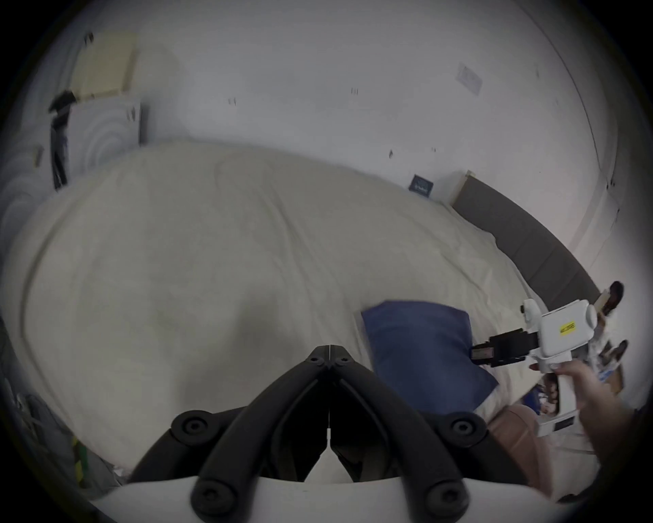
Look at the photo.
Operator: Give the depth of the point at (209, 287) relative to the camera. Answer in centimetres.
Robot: The depth is 20.5 centimetres.
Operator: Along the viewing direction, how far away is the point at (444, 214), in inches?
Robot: The depth is 34.0 inches.
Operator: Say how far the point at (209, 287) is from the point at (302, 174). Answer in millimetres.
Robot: I get 482 millimetres.
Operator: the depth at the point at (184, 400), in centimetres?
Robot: Approximately 11.8 centimetres.
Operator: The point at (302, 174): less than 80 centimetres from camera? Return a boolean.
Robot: True
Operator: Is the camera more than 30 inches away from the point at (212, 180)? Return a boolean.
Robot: False
